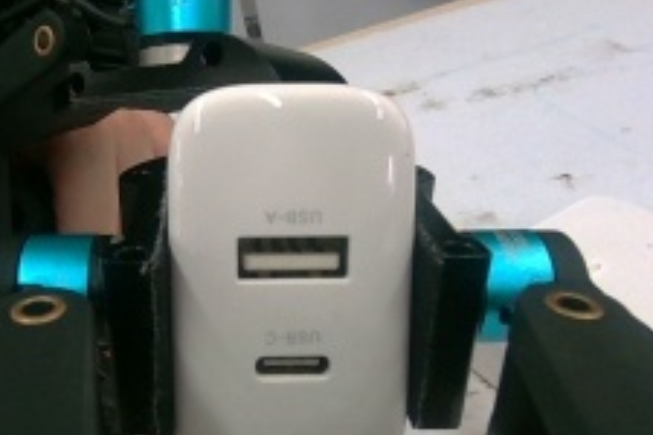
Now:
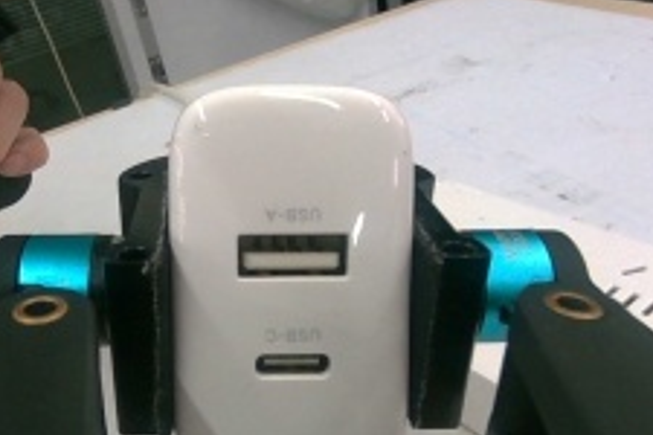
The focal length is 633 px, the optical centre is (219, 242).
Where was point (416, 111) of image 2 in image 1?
[554, 103]
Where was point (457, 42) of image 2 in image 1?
[604, 23]
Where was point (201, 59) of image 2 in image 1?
[302, 25]
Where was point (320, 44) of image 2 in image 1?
[443, 18]
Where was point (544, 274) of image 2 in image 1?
on the gripper
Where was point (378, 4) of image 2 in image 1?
out of view
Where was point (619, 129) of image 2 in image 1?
out of view
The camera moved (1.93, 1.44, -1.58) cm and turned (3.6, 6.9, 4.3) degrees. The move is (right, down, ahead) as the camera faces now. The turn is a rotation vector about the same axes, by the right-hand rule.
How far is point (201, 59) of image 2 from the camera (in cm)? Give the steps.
In image 1: (302, 25)
Lens distortion: small
Without the rotation = (302, 25) rotated by (-3.6, -6.9, -4.3) degrees = (210, 67)
Parallax in x = 210 − 201 = 9 px, too small to triangulate
Depth by eye ≈ 188.9 cm
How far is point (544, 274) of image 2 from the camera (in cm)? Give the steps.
In image 1: it moves with the camera, so can't triangulate
Depth by eye ≈ 8.9 cm
